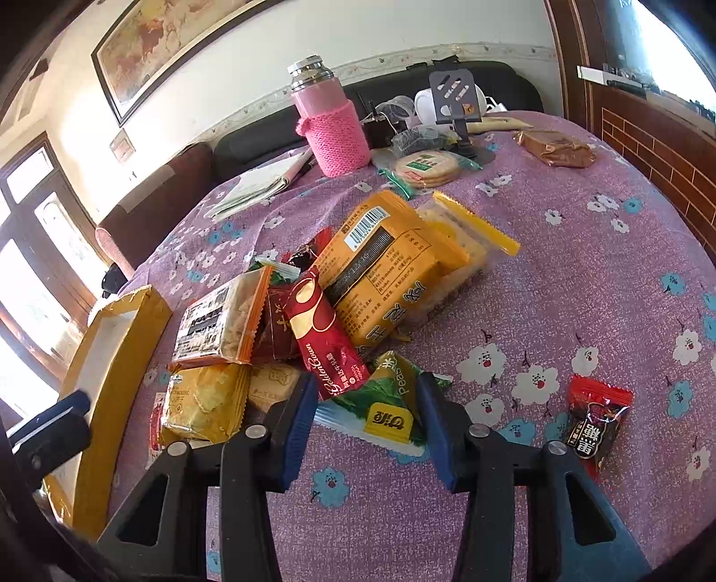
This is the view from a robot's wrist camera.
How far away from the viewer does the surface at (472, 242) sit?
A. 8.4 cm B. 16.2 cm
B

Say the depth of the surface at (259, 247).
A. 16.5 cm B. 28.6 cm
B

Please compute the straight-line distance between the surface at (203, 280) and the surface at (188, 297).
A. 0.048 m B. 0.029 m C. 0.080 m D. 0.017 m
B

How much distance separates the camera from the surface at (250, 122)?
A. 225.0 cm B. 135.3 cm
B

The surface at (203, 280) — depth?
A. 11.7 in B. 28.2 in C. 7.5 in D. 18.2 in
A

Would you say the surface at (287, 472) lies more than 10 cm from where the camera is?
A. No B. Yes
A

